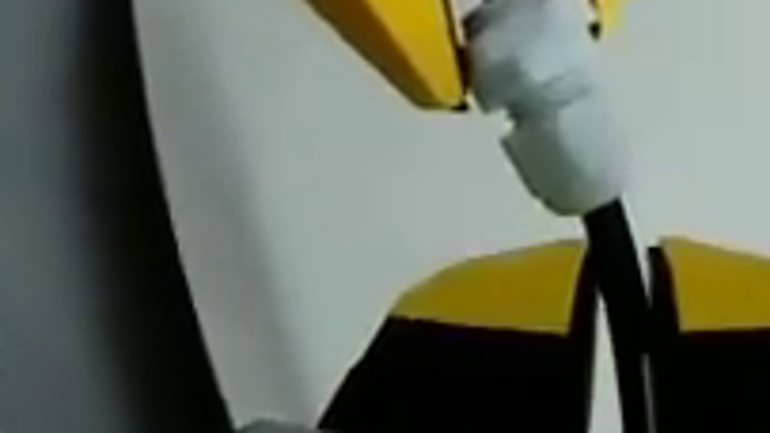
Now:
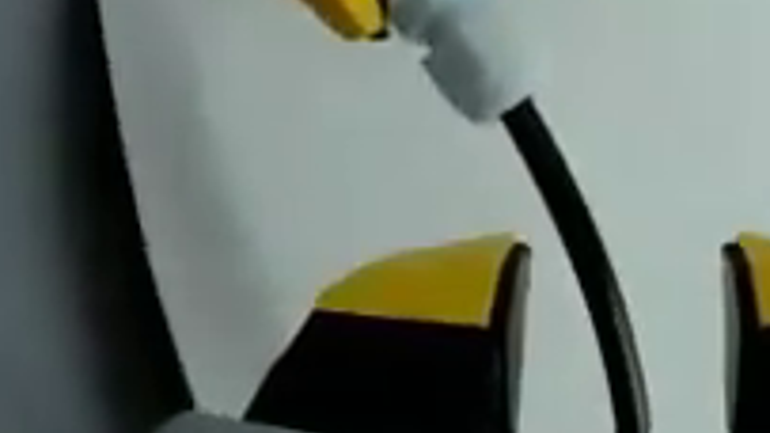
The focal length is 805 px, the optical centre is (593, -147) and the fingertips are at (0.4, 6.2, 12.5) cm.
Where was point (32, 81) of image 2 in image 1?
[56, 36]
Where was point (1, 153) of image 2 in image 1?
[20, 116]
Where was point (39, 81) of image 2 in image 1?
[64, 36]
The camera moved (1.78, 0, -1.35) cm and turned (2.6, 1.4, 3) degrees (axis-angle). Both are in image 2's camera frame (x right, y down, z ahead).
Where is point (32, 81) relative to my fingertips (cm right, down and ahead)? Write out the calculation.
Same point in image 1: (56, 36)
Lens distortion: too large to triangulate
Estimated depth: about 24.9 cm
Right of the camera: about -21.9 cm
Down from the camera: about 8.9 cm
Offset = (right, down, depth) - fingertips = (-21.9, 8.9, 24.9) - (0.4, 6.2, 12.5) = (-22.3, 2.7, 12.4) cm
Between the fingers? no
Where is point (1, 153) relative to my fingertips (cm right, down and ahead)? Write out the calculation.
Same point in image 1: (20, 116)
Lens distortion: too large to triangulate
Estimated depth: about 21.6 cm
Right of the camera: about -21.3 cm
Down from the camera: about 10.8 cm
Offset = (right, down, depth) - fingertips = (-21.3, 10.8, 21.6) - (0.4, 6.2, 12.5) = (-21.7, 4.6, 9.1) cm
Between the fingers? no
